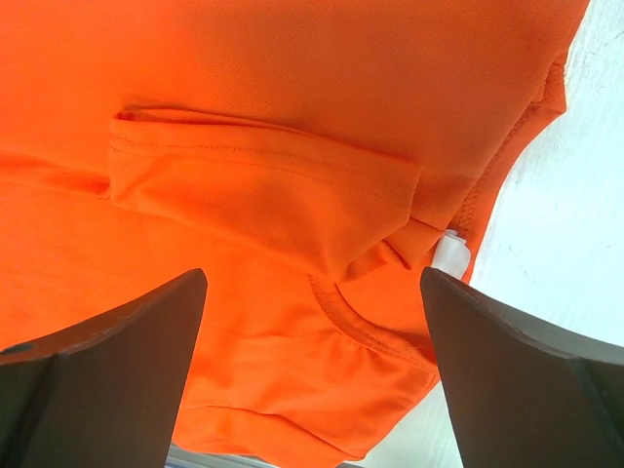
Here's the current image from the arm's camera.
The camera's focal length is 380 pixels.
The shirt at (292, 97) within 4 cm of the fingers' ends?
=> nope
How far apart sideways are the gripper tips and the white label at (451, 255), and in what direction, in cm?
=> right by 6.7
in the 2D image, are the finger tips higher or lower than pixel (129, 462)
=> higher
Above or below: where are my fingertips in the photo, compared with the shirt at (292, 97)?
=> below
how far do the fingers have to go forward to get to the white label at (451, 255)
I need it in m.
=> 0.027
